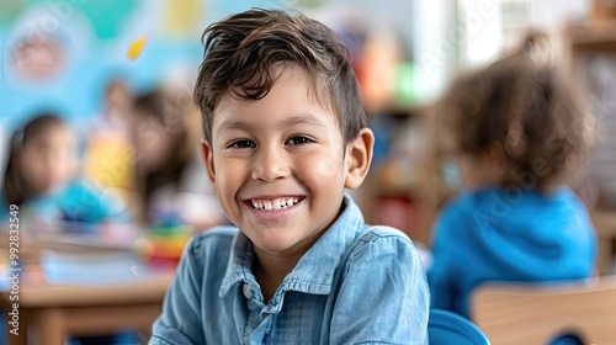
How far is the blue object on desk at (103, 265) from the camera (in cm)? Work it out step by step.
Opposite edges: (41, 268), (153, 271)
Actual size: about 23.6 cm
Apparent size = sqrt((153 - 41)^2 + (271 - 268)^2) = 112 px
Focal length: about 860 px
Distance from the camera = focal length * actual size / apparent size = 860 * 23.6 / 112 = 181.2 cm
